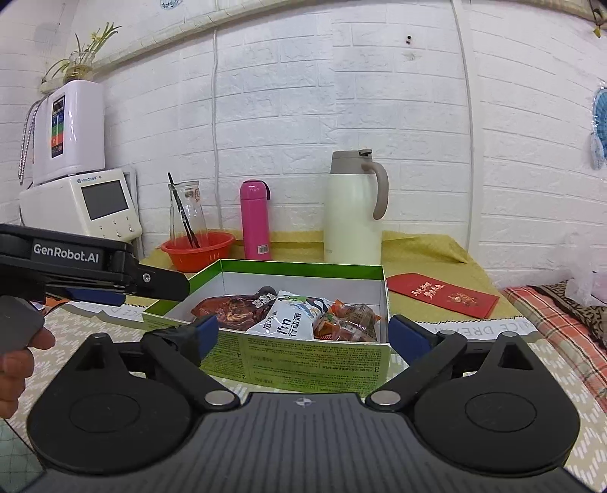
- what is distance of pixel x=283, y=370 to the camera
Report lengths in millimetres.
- I'd say 260 millimetres.
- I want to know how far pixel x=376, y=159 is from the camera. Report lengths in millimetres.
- Estimated at 651 millimetres.
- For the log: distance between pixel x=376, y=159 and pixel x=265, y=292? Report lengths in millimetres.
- Looks like 423 millimetres.
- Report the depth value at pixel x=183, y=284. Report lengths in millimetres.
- Its depth is about 169 millimetres.
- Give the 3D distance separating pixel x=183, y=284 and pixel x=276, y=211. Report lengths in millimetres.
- Around 567 millimetres, point to point.
